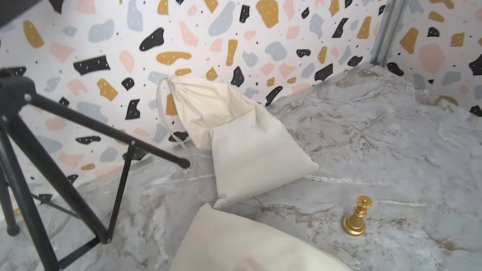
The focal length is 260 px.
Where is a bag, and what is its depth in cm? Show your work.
Position in the image: (259, 158)
Endpoints: (225, 84), (268, 190)
Apparent size = √((268 - 225)² + (190 - 84)²) = 114 px
Real size ≈ 19.2 cm
Depth = focal length × real size / apparent size = 260 × 19.2 / 114 = 43.8 cm
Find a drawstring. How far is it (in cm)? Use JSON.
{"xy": [161, 114], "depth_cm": 51.7}
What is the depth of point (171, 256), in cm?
40.5
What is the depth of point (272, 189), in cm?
46.0
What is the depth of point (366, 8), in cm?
60.7
